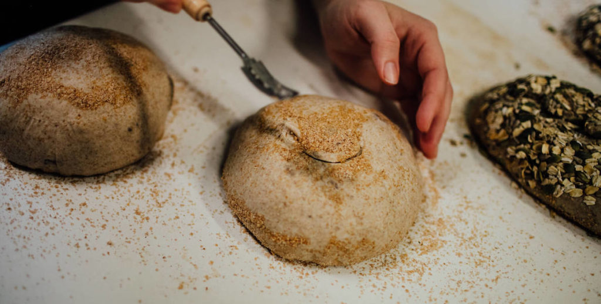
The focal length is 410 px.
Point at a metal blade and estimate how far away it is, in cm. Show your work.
Position in the image: (254, 68)
Endpoints: (205, 17), (284, 98)
Span in the image = √((284 - 205)² + (98 - 17)²) = 113 px
Actual span ≈ 13.9 cm
Distance = focal length × actual span / span in the image = 410 × 13.9 / 113 = 50.4 cm
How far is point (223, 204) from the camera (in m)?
0.411
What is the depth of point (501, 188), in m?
0.476
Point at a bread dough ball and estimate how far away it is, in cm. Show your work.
Position in the image: (322, 180)
Endpoints: (228, 158), (419, 202)
Span in the image = √((419 - 228)² + (202 - 158)²) = 196 px
Actual span ≈ 17.7 cm
Distance = focal length × actual span / span in the image = 410 × 17.7 / 196 = 37.0 cm
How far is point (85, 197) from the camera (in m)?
0.386
